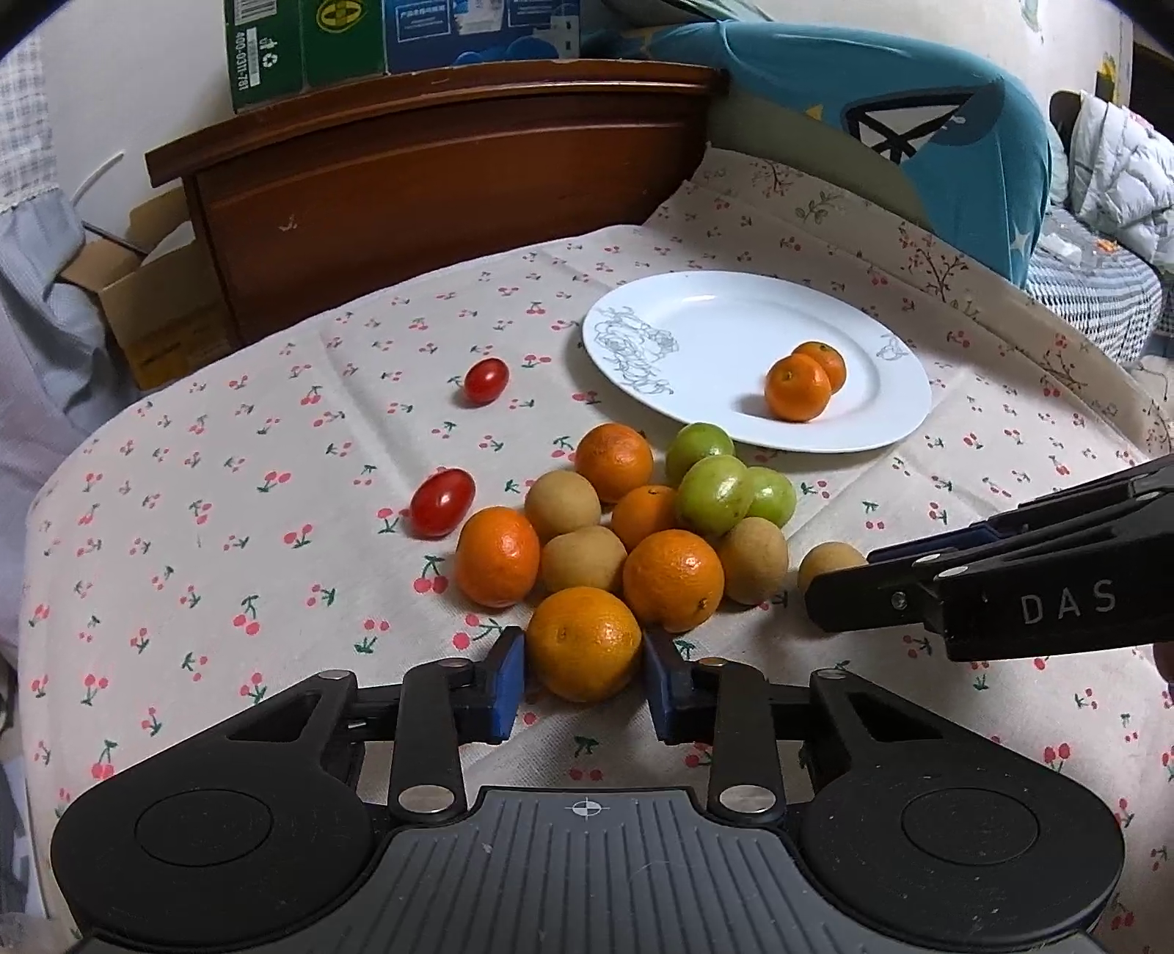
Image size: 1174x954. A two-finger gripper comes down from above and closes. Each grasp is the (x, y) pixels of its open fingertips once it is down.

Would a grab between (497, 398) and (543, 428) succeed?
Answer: No

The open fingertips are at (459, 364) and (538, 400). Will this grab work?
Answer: Yes

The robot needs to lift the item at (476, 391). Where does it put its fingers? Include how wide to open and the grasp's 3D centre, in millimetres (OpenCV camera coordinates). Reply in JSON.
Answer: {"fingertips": [[445, 407], [522, 365]], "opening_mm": 51, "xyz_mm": [-53, -62, 272]}

